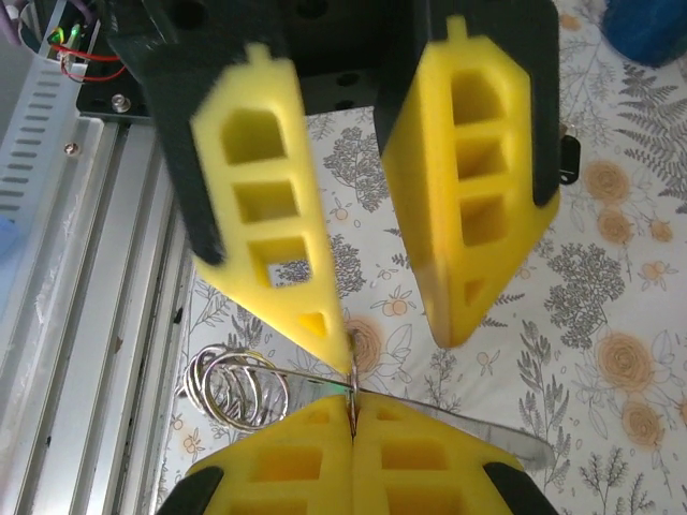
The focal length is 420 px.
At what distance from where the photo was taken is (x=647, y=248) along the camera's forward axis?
1.077ft

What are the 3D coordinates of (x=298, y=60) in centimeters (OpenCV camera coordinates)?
(-1.2, -4.9, 10.4)

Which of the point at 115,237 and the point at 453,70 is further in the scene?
the point at 115,237

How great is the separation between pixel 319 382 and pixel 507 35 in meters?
0.233

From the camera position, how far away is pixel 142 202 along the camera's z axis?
0.307 metres

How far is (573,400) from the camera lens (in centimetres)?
28.4

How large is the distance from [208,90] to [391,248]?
9.66 inches

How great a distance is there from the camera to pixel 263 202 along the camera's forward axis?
8.3 centimetres

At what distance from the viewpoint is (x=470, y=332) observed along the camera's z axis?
91mm

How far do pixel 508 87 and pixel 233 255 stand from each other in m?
0.061

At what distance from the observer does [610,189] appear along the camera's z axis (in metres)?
0.343

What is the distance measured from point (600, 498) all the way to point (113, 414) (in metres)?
0.313

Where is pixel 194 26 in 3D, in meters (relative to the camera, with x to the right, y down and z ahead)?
(-0.027, -0.040, 0.073)

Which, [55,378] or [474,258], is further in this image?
[55,378]

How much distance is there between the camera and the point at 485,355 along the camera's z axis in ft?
0.950

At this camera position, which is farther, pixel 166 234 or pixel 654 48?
pixel 654 48

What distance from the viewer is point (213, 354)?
10.77 inches
